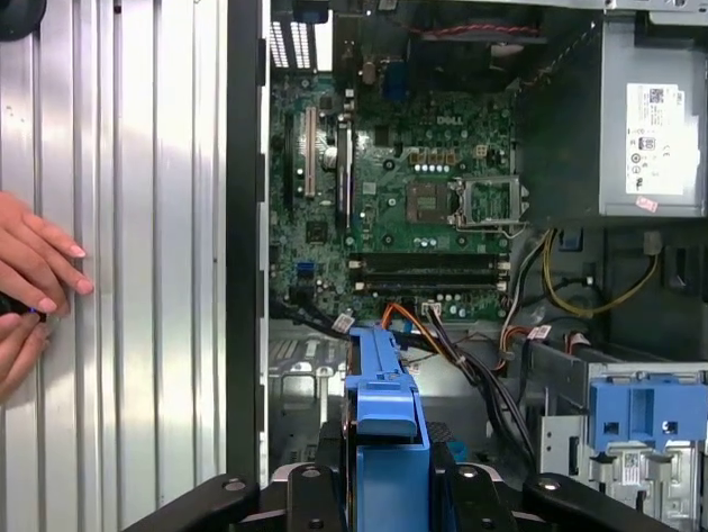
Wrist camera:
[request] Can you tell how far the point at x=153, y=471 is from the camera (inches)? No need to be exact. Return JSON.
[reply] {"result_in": 18}
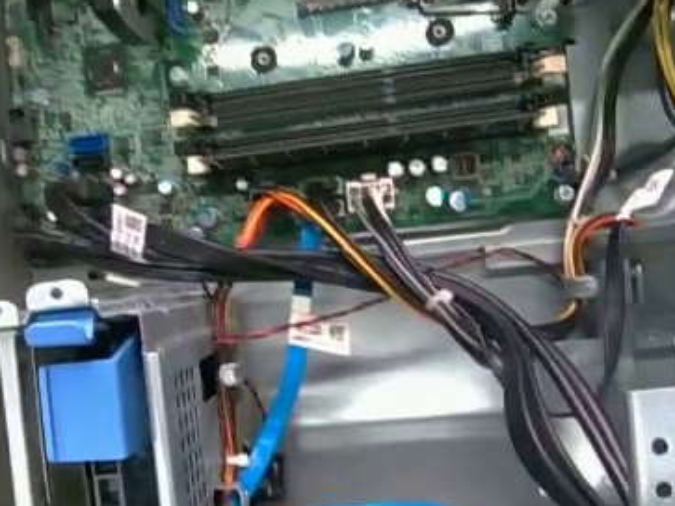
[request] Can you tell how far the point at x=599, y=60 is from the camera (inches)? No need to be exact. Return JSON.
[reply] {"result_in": 13}
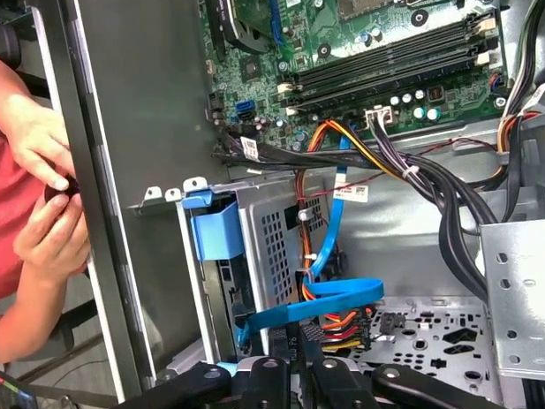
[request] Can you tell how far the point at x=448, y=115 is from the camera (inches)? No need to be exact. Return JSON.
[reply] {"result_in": 10}
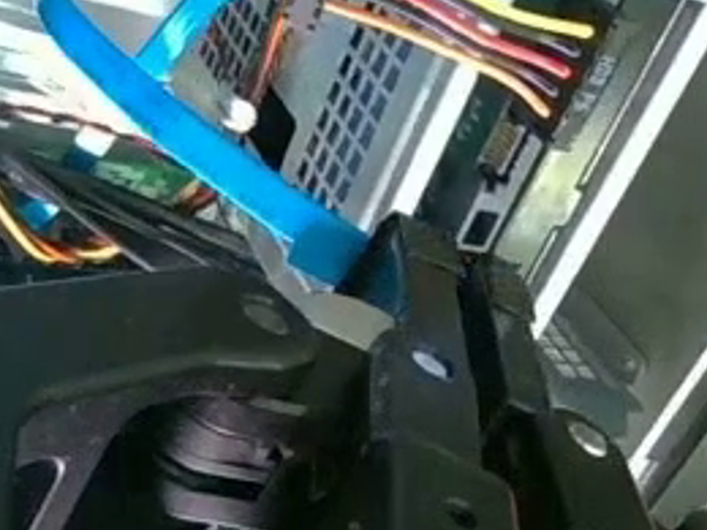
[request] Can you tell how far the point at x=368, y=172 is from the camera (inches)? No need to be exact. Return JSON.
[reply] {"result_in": 9}
